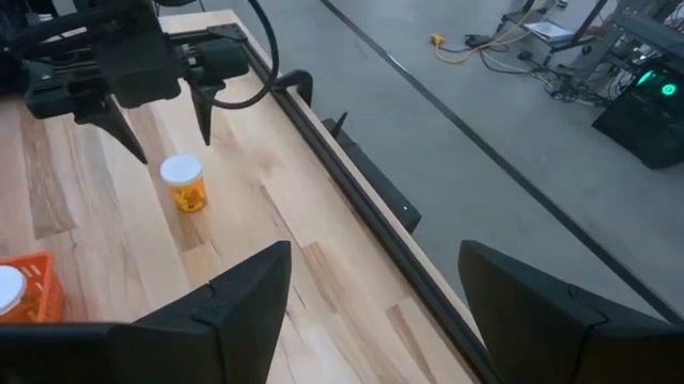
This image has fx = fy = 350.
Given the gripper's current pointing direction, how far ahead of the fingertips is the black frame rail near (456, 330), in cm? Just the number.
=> 21.2
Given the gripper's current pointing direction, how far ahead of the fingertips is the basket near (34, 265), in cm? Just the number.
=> 18.3
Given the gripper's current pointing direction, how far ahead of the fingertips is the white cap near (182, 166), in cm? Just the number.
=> 29.0
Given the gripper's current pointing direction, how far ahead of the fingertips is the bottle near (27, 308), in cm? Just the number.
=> 17.5
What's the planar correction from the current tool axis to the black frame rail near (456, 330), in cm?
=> right: 11.7; down: 22.2
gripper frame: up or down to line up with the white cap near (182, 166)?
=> down
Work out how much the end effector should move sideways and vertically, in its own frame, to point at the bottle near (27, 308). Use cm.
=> left: 31.6; down: 16.5
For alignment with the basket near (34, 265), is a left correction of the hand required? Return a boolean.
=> True
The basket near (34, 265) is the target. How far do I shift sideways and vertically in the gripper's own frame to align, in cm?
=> left: 30.2; down: 12.1
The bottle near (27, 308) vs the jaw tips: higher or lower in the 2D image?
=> Lower
